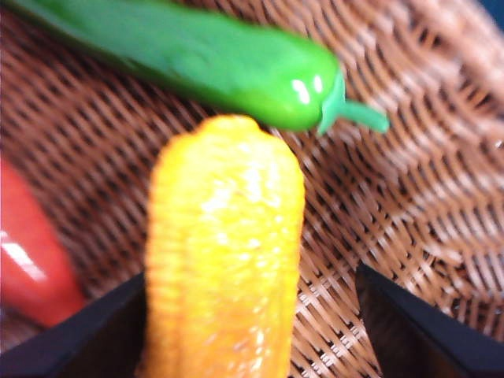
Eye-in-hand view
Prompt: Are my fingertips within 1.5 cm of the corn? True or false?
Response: False.

